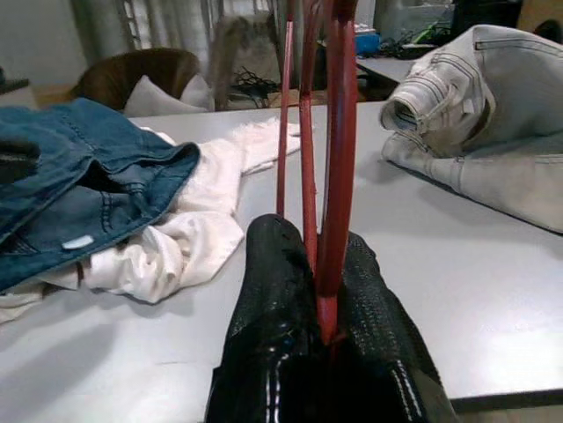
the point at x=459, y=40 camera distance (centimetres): 36.6
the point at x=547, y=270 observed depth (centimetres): 30.5
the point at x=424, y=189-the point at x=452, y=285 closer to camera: point at x=452, y=285
